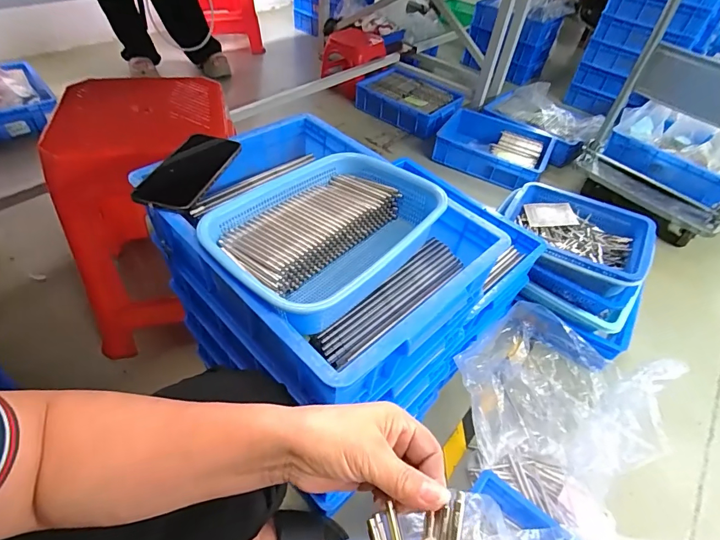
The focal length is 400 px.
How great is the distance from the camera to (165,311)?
0.822 metres

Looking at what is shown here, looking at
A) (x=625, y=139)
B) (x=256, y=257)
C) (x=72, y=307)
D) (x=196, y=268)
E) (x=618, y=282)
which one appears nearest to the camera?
(x=256, y=257)

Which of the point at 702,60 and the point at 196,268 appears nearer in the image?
the point at 196,268

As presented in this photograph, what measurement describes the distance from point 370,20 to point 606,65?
44.42 inches

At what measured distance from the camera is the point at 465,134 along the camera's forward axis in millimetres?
1661

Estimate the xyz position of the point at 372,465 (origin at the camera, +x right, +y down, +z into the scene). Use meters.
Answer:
(0.009, 0.131, 0.269)

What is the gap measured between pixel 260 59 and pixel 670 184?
72.96 inches

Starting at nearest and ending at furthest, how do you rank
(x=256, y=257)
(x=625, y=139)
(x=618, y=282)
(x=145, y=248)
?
(x=256, y=257), (x=618, y=282), (x=145, y=248), (x=625, y=139)

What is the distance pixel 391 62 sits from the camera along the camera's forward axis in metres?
1.894

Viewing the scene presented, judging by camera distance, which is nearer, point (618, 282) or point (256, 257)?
point (256, 257)

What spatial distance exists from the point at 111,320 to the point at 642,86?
1500 mm

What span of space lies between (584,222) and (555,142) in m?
0.708

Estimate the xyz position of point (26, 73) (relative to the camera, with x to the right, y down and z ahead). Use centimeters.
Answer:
(-117.9, -69.3, 142.0)

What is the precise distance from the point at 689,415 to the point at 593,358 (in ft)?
0.812

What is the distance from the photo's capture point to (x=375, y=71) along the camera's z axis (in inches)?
70.34

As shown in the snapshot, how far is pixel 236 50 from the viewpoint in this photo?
207.0 centimetres

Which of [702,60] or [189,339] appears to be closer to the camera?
[189,339]

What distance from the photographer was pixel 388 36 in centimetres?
196.6

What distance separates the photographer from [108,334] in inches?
33.73

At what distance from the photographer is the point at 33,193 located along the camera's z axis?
3.171ft

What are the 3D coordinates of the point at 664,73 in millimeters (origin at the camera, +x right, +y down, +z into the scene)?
(840, -541, 1108)

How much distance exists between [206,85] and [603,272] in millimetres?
880

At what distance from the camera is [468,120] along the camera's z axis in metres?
1.669
